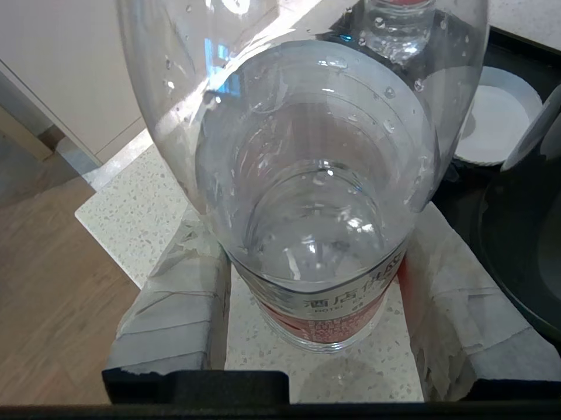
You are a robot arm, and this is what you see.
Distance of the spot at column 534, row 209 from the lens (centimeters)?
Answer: 18.1 cm
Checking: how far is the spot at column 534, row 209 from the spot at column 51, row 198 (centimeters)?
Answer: 154.3 cm
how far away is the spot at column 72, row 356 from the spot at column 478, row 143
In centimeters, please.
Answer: 122.6 cm
